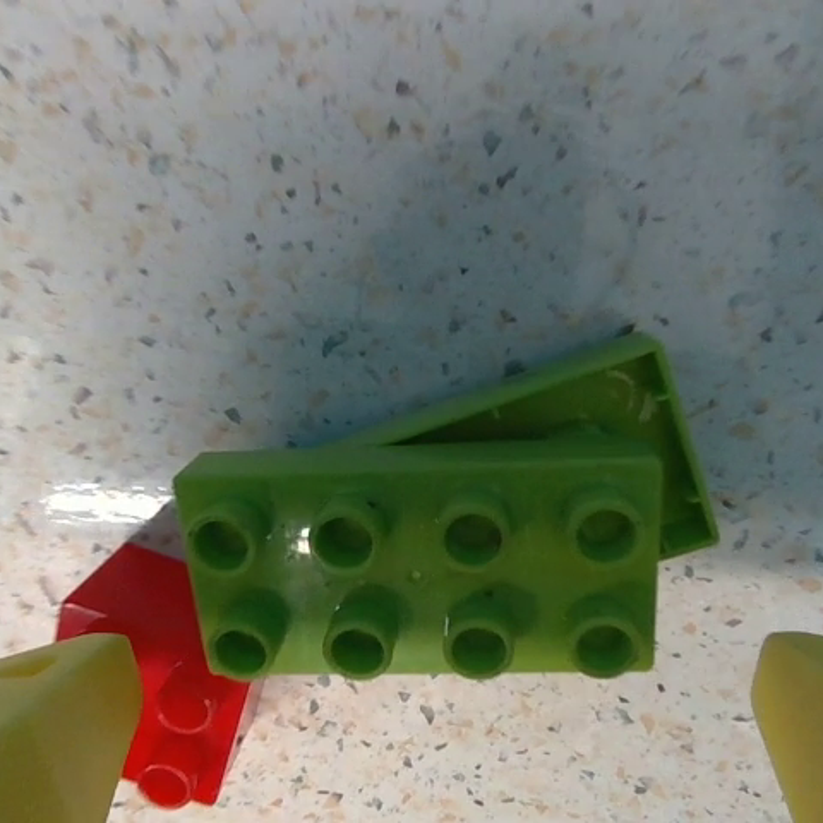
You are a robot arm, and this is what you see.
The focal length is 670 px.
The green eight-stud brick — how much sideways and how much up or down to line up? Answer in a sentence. Shift 3 mm to the left and 12 mm up.
